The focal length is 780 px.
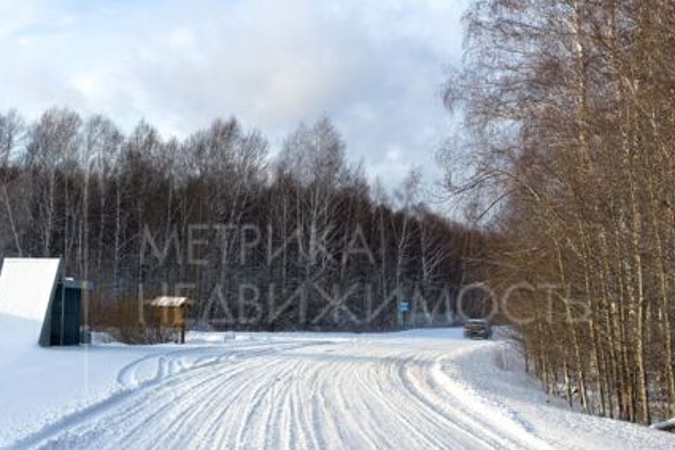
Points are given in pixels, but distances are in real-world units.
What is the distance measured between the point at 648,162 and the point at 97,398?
848cm

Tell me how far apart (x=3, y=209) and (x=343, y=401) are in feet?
125

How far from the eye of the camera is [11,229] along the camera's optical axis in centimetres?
4427

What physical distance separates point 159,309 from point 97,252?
687 inches

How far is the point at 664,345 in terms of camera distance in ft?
41.3

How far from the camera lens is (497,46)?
1582 cm

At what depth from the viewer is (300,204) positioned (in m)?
52.1

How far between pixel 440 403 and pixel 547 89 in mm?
5845

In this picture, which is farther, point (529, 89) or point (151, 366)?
point (151, 366)

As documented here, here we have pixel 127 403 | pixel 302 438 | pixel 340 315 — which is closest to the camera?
pixel 302 438

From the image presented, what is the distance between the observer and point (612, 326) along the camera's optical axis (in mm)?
14082

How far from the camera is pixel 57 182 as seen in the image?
49192 millimetres

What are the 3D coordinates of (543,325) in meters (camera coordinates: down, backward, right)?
(2.38, -19.16, 4.67)

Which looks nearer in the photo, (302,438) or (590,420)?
(302,438)

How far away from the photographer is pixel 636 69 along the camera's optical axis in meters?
10.8

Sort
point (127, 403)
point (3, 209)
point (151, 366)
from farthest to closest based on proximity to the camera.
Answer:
point (3, 209) > point (151, 366) > point (127, 403)

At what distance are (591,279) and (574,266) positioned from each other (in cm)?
115

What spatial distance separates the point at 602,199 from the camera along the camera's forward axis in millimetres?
12880

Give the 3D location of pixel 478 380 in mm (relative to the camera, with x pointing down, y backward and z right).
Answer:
(3477, -17854, 3021)

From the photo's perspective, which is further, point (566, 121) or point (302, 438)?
point (566, 121)

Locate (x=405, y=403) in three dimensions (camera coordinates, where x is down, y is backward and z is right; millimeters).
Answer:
(2940, -13039, 1065)

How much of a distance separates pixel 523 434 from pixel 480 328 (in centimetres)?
3594

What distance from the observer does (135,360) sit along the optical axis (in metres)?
19.7
